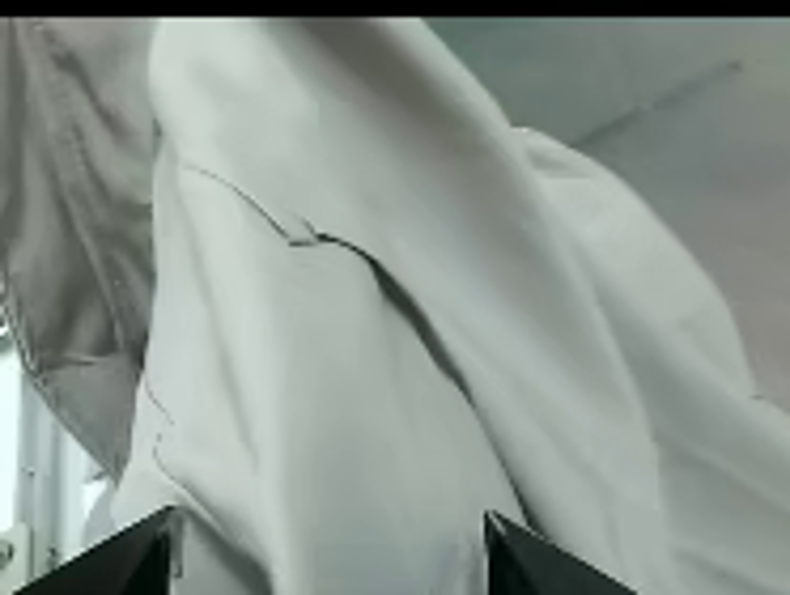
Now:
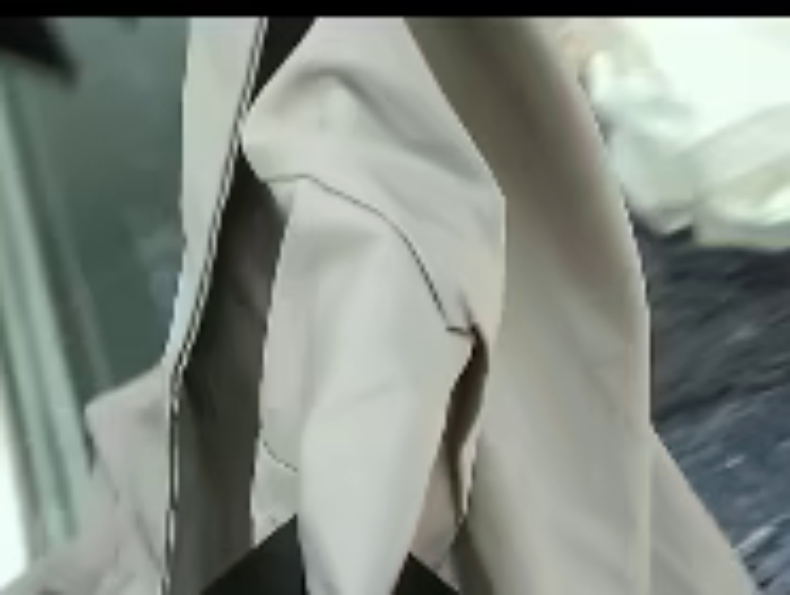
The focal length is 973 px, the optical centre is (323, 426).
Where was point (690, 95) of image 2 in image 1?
out of view
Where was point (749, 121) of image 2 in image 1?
out of view
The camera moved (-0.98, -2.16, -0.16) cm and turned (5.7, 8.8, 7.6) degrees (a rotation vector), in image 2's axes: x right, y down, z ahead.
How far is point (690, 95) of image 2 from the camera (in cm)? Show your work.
In image 1: out of view, so can't triangulate
Estimated depth ~ 45.9 cm
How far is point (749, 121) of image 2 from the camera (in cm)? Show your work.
In image 1: out of view, so can't triangulate
Estimated depth ~ 43.9 cm
